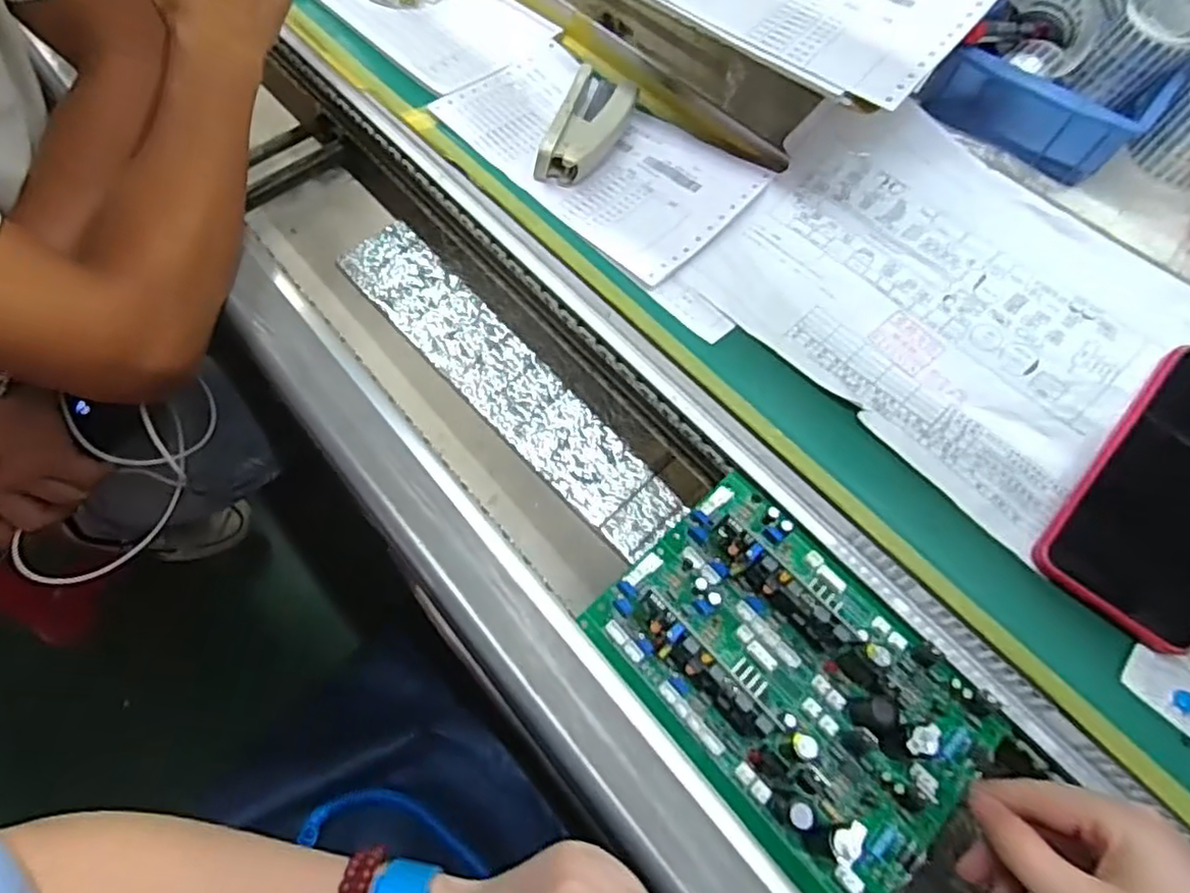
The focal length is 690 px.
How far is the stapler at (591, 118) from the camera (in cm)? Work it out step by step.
Edges: (614, 79), (558, 185)
Physical span ≈ 9.3 cm
Span in pixels = √((614 - 558)² + (185 - 79)²) = 120 px
Distance from the camera = focal length × physical span / span in pixels = 690 × 9.3 / 120 = 53.5 cm
